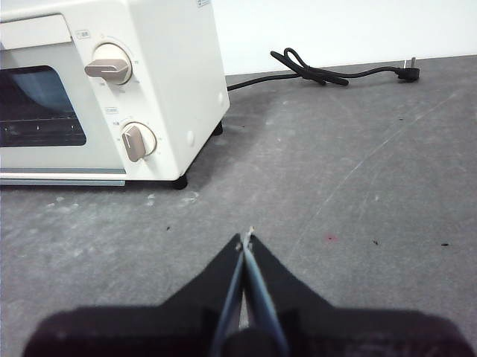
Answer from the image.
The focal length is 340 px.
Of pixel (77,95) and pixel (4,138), pixel (77,95) is higher.
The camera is 214 millimetres above the table.
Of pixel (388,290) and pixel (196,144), pixel (196,144) is higher.
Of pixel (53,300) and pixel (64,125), pixel (64,125) is higher.
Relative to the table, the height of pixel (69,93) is 128 millimetres.
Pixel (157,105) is 112 millimetres above the table.
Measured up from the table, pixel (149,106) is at 111 millimetres.
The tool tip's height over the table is 120 millimetres.
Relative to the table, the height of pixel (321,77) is 19 millimetres.
